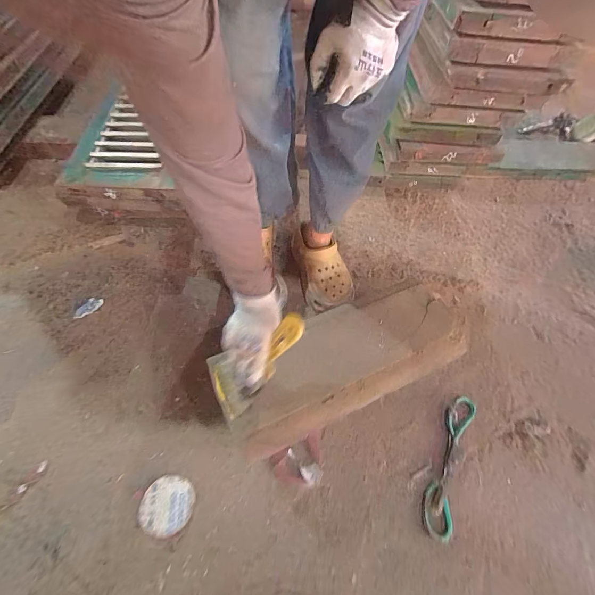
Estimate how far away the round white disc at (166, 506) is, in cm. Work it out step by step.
Opposite edges: (166, 474), (166, 538)
Real size ≈ 11.0 cm
Apparent size = 538 − 474 = 64 px
Focal length ≈ 320 px
Distance = focal length × real size / apparent size = 320 × 11.0 / 64 = 55.0 cm
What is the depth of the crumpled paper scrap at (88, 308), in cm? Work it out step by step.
Opposite edges: (72, 315), (104, 300)
Real size ≈ 8.2 cm
Apparent size = √((104 − 72)² + (315 − 300)²) = 35 px
Distance = focal length × real size / apparent size = 320 × 8.2 / 35 = 75.0 cm
